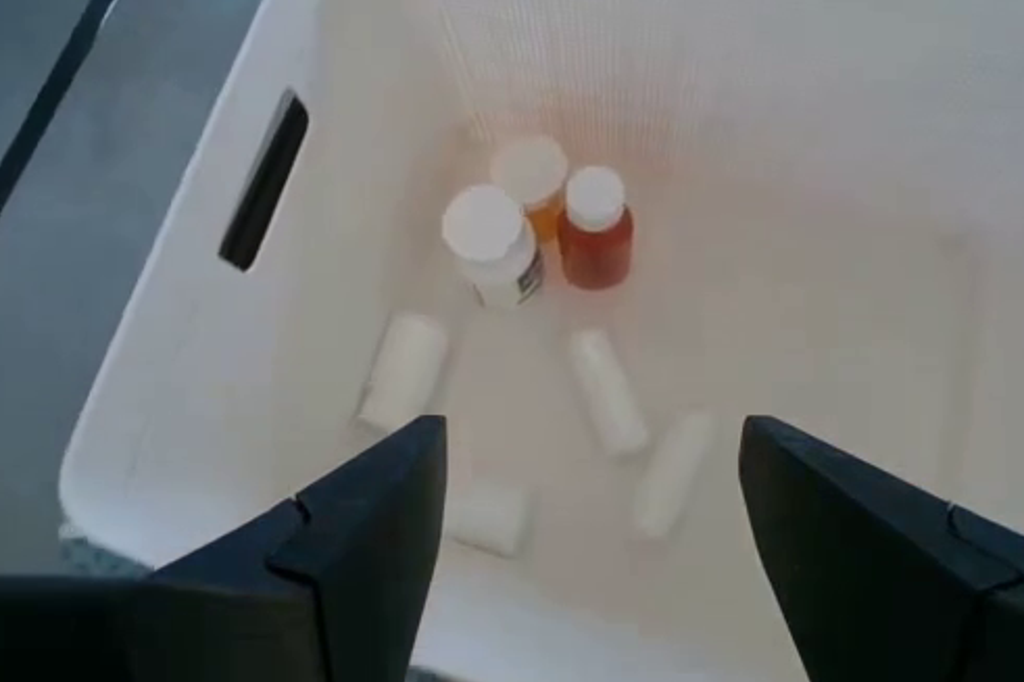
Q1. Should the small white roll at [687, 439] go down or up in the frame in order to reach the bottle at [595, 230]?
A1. up

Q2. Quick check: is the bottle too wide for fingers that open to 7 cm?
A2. nope

